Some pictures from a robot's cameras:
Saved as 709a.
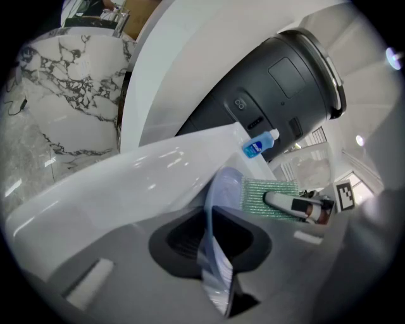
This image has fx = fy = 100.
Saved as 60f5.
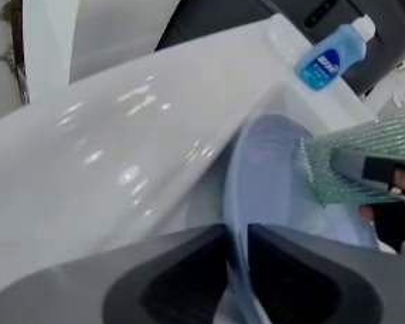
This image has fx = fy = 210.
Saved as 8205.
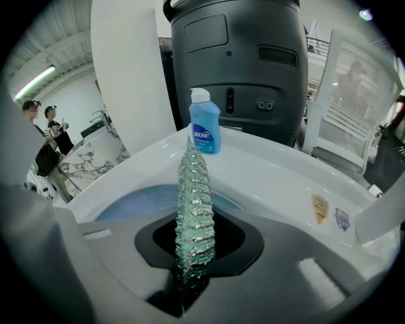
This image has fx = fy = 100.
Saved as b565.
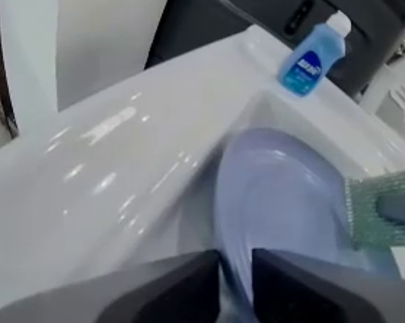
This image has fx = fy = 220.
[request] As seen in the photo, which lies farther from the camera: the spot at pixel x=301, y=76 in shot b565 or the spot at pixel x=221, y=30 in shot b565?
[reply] the spot at pixel x=221, y=30 in shot b565
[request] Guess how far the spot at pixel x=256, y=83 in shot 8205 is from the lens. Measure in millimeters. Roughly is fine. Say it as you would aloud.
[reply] two hundred twenty-two millimetres
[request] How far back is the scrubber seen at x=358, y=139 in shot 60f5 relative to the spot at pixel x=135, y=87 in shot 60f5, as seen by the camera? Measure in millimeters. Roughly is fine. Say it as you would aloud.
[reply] seventy-seven millimetres
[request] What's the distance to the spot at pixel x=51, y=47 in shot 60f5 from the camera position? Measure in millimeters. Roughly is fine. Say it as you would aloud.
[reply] three hundred four millimetres
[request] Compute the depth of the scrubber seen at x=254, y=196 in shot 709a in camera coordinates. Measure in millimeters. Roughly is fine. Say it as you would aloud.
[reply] one hundred fifty-six millimetres
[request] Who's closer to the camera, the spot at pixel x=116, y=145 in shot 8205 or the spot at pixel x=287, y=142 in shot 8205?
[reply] the spot at pixel x=287, y=142 in shot 8205
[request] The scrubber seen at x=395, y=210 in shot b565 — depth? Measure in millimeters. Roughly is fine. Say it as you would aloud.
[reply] one hundred fifty-five millimetres
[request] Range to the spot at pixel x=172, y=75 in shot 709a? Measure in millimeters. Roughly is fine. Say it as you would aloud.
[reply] one hundred ninety-one millimetres
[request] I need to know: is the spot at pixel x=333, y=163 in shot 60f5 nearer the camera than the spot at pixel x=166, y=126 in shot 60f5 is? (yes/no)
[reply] no
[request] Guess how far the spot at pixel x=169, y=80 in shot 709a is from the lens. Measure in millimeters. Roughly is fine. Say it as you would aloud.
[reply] two hundred two millimetres
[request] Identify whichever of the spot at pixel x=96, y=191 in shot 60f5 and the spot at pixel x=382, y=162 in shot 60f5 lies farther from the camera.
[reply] the spot at pixel x=382, y=162 in shot 60f5
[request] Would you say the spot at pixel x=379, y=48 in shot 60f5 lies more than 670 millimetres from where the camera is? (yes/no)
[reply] no
